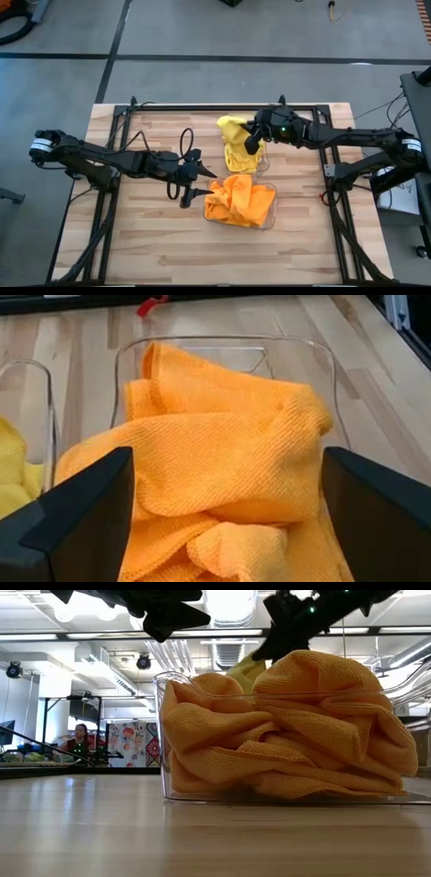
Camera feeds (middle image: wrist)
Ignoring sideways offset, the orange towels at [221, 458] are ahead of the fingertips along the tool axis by 12.0 centimeters.
